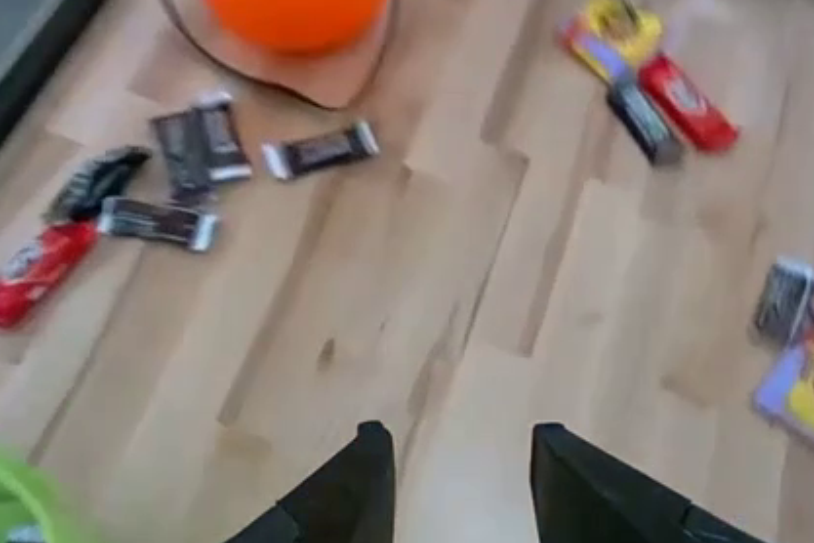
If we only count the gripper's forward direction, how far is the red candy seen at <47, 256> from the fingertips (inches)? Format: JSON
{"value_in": 12.1}
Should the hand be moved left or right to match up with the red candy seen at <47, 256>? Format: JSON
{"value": "left"}
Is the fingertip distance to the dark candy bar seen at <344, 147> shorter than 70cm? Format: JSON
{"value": true}
